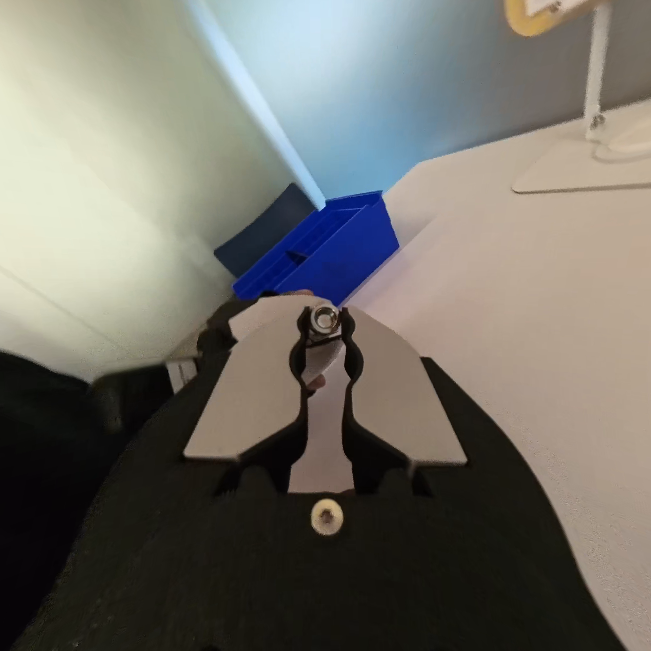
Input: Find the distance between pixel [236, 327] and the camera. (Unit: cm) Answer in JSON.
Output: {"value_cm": 21.4}
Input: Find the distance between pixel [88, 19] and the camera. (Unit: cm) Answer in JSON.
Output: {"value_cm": 90.2}
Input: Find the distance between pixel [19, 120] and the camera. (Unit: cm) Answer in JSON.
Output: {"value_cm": 89.5}
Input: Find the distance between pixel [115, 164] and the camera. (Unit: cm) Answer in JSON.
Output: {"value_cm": 103.1}
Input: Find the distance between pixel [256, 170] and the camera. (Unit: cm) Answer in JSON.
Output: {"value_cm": 125.4}
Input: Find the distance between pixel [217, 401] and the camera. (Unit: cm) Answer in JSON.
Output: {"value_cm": 7.5}
